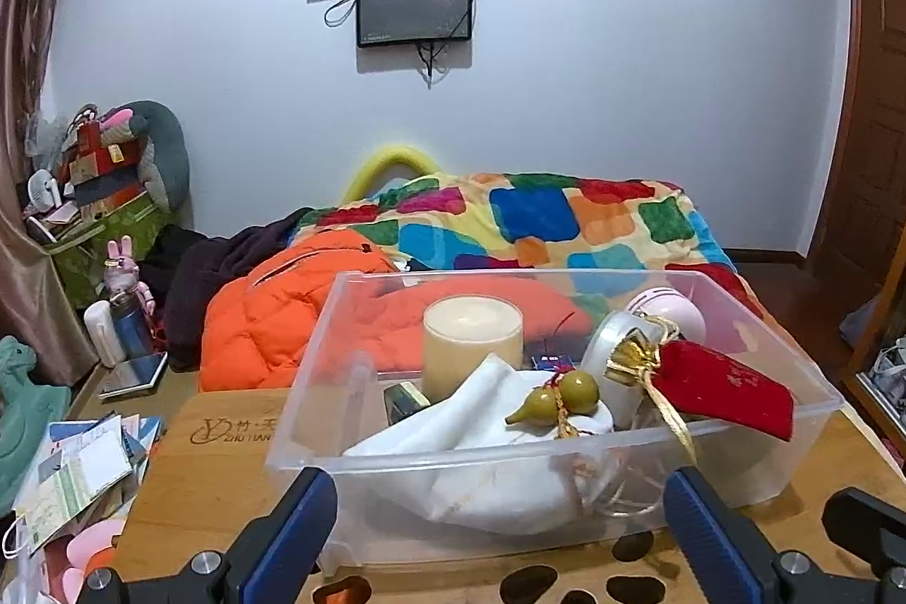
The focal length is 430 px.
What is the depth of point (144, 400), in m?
0.643
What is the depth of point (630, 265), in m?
0.703
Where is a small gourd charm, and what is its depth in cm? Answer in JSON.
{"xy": [558, 395], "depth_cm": 17.7}
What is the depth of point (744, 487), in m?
0.189
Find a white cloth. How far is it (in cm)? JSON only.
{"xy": [496, 422], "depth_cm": 18.6}
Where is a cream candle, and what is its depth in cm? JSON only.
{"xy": [472, 342], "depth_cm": 20.7}
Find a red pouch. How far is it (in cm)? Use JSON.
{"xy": [728, 388], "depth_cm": 16.3}
